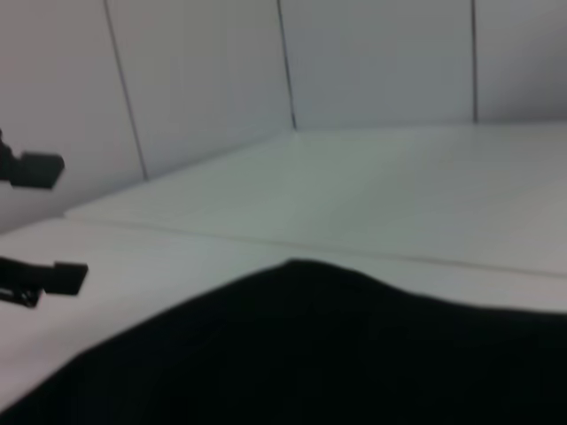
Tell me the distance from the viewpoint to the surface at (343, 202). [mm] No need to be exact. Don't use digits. Seven hundred eight millimetres
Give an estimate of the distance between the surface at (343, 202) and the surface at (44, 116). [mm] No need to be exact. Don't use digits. Four hundred sixty-five millimetres
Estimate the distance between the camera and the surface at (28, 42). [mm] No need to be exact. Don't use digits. Seven hundred eighty millimetres
